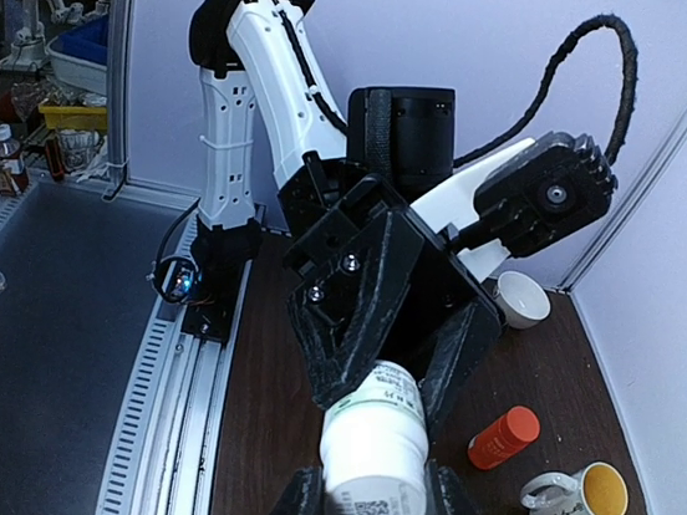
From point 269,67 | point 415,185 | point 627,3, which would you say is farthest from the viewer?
point 627,3

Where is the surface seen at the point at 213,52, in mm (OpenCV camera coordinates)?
(-133, -205, 378)

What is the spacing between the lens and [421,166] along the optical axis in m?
0.23

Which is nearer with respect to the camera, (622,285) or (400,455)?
(400,455)

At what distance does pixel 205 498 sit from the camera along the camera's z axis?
409 mm

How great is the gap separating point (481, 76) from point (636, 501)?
0.78m

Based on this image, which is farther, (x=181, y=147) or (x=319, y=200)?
(x=181, y=147)

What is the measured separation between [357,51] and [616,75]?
0.46 meters

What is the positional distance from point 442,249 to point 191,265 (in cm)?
54.7

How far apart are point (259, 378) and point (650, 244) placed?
776 millimetres

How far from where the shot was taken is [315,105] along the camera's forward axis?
0.32 m

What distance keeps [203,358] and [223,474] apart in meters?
0.16

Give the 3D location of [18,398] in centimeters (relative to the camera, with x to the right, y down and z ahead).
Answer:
(-41.5, 17.6, 40.6)

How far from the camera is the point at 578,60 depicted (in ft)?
1.90

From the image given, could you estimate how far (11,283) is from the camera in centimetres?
51.1

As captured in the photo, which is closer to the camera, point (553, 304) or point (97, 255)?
point (97, 255)

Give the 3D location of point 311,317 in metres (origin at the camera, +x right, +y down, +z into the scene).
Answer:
(-0.012, 0.023, 0.160)

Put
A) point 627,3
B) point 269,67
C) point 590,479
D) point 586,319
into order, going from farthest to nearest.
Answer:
1. point 586,319
2. point 627,3
3. point 590,479
4. point 269,67

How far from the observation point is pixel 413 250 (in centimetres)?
15.6

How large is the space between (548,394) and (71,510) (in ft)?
2.40

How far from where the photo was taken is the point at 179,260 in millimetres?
645

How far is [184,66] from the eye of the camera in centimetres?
59.8

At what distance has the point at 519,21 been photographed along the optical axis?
543mm
